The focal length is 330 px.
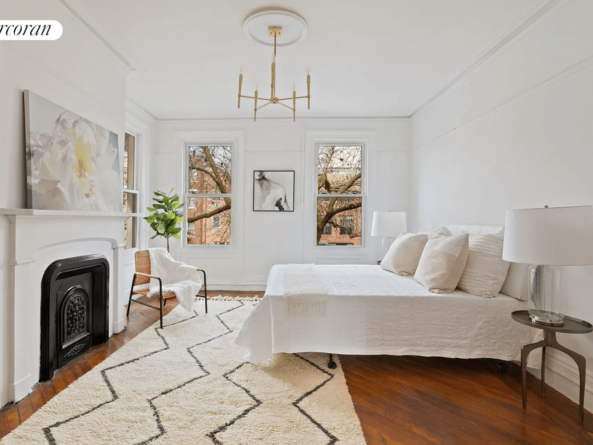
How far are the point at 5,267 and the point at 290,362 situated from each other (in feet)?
6.54

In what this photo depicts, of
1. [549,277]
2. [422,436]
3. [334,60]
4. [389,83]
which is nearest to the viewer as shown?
[422,436]

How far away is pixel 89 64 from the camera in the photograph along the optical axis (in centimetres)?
269

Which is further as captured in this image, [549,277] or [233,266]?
[233,266]

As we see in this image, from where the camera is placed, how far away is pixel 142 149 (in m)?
4.78

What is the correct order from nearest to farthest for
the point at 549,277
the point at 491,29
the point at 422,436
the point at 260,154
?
the point at 422,436
the point at 549,277
the point at 491,29
the point at 260,154

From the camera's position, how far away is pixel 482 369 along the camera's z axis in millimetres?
2609

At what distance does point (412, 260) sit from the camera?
329 centimetres

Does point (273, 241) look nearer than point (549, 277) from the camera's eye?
No

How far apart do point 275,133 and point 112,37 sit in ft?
8.67

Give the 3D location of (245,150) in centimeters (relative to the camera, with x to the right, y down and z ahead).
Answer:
(-81, -112, 508)

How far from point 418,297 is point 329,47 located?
90.0 inches

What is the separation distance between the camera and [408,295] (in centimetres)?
251

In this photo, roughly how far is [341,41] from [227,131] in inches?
105

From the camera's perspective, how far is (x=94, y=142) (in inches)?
108

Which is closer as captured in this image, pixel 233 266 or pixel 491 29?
pixel 491 29

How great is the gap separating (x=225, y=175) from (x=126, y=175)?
1.44 metres

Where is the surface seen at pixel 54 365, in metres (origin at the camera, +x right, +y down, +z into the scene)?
(-1.76, 1.04, 2.31)

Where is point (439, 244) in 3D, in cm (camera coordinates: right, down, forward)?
(120, 18, 282)

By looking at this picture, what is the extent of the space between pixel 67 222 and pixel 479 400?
3.12 meters

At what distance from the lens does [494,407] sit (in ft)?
6.80

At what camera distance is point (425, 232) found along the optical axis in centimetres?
354

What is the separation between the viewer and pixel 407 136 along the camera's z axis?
5.13m
